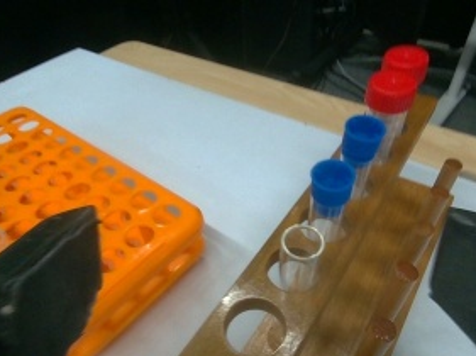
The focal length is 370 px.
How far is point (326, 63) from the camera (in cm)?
171.2
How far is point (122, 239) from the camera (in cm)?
21.8
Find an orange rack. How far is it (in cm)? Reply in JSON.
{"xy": [12, 172], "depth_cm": 27.8}
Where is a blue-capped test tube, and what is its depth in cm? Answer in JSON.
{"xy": [332, 173], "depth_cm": 13.9}
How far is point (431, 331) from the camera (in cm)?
21.3
